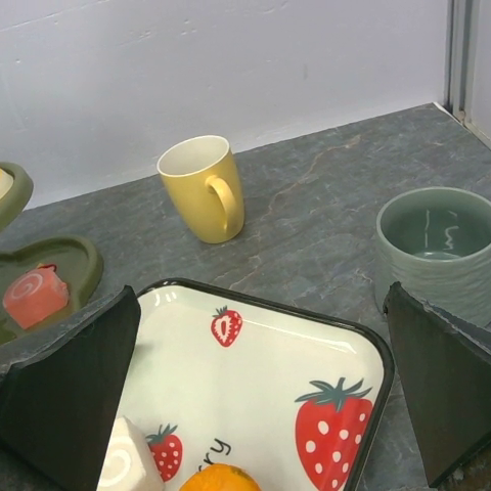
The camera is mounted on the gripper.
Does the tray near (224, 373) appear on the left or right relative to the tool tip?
left

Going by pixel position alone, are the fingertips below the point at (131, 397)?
no

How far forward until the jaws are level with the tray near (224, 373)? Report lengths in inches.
2.8

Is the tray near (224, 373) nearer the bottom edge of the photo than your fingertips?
yes

